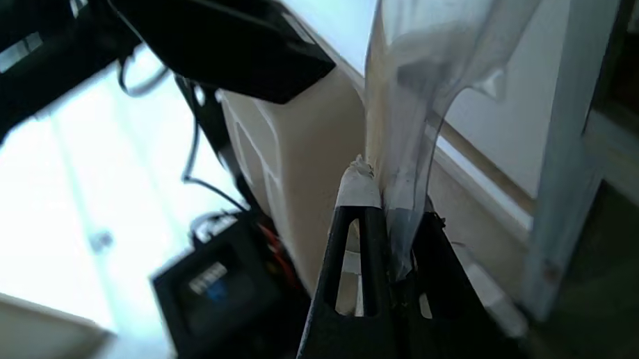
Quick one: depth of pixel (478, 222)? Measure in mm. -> Pixel (478, 222) has a depth from the camera of 1388 mm.
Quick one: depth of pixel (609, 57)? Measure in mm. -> Pixel (609, 57) has a depth from the camera of 328 mm.
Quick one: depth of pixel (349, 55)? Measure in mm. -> Pixel (349, 55) has a depth from the camera of 1600 mm.
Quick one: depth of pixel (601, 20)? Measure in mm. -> Pixel (601, 20) has a depth from the camera of 300 mm.
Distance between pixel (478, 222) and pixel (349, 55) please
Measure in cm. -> A string stretched from pixel (478, 222) to pixel (349, 55) would measure 73.0 cm.
